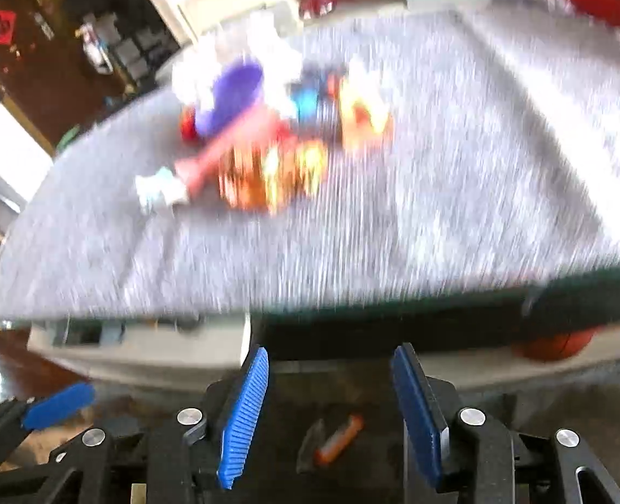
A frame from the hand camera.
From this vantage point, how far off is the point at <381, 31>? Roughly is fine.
About 330 millimeters.
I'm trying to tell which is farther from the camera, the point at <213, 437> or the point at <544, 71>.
The point at <544, 71>.
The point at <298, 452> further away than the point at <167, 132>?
Yes.
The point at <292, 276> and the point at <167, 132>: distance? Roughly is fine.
About 282 millimeters.
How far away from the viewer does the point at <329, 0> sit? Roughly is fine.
About 1292 millimeters.
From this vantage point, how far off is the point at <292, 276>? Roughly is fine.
About 177 millimeters.
